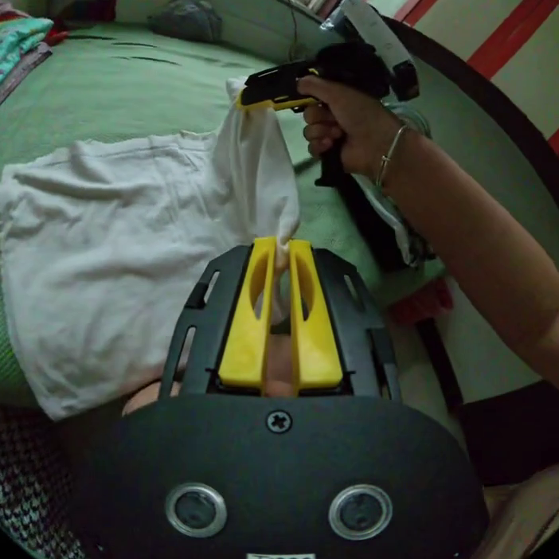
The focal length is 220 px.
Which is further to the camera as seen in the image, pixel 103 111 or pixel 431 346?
pixel 431 346

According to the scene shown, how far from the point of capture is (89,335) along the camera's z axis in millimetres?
231

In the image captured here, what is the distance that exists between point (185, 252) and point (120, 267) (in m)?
0.104

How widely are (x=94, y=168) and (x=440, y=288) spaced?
1.843 meters

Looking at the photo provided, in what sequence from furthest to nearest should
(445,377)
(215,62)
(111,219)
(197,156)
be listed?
(445,377)
(215,62)
(197,156)
(111,219)

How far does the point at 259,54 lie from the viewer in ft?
3.623

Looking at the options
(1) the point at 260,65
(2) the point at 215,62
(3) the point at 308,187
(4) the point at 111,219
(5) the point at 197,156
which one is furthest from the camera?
(1) the point at 260,65

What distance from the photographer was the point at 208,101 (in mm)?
522

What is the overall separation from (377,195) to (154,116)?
1.921 ft

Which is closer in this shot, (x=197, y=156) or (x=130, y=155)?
(x=130, y=155)

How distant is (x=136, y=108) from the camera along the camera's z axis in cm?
37.7

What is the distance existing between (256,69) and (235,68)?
17.7 cm

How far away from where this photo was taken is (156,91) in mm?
437

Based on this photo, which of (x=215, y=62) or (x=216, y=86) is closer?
(x=216, y=86)

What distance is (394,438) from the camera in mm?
46

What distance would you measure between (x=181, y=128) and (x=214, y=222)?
274mm

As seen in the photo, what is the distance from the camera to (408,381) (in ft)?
4.531

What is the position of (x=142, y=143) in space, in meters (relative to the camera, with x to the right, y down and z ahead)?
(-0.280, -0.263, 0.344)

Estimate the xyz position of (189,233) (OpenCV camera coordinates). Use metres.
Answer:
(-0.150, -0.074, 0.351)

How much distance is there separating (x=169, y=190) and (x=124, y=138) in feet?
0.560

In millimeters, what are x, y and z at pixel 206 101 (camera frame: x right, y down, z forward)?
(-227, -530, 518)

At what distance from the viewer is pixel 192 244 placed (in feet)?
1.137

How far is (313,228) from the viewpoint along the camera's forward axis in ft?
1.700
